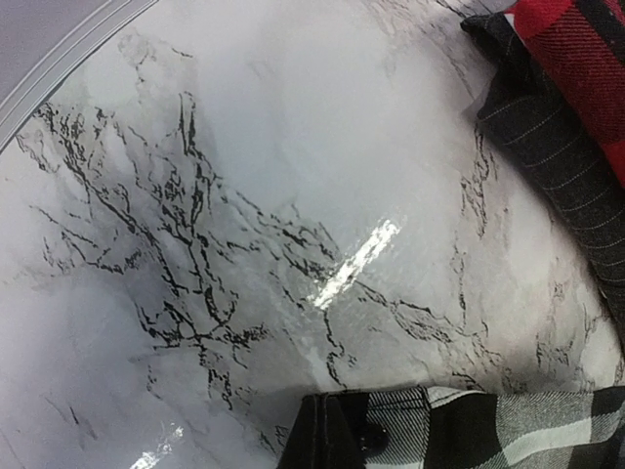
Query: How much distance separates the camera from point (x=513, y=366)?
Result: Maybe 11.5 centimetres.
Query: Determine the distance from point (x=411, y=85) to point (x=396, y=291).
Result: Looks like 7.2 centimetres.
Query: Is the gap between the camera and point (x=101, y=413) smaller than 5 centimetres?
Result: No
